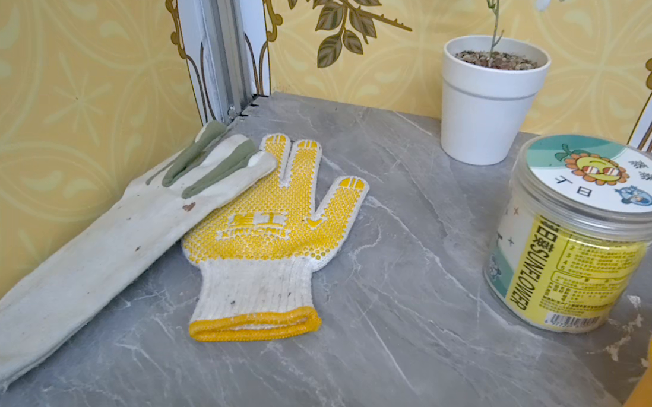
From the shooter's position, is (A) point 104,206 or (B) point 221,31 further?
(B) point 221,31

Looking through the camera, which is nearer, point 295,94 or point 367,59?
point 367,59

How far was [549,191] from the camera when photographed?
0.637ft

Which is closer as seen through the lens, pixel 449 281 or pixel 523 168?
pixel 523 168

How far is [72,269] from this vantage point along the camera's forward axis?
260mm

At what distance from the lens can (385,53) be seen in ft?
1.503

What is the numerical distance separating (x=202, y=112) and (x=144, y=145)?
103 millimetres

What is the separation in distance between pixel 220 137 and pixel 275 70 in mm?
173

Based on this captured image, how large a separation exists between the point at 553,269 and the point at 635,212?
0.148 ft

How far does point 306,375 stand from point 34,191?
0.244 m

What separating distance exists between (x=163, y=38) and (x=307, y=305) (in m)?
0.315

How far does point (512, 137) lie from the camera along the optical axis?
36.0 centimetres

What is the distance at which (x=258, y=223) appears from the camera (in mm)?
294

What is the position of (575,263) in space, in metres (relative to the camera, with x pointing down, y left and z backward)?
(0.029, -0.129, -0.197)

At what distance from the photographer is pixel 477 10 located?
410 millimetres

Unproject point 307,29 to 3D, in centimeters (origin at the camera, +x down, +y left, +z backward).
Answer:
(-18.0, 1.9, -47.5)

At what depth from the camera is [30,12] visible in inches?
11.63

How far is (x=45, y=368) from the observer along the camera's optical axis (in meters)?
0.213

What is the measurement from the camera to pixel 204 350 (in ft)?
0.719

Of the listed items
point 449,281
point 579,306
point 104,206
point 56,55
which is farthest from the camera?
point 104,206

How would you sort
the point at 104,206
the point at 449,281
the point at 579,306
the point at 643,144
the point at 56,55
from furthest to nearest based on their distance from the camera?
the point at 643,144, the point at 104,206, the point at 56,55, the point at 449,281, the point at 579,306

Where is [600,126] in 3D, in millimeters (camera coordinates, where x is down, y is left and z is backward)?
(-76, -293, -421)

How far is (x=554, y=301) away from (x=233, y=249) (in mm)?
200
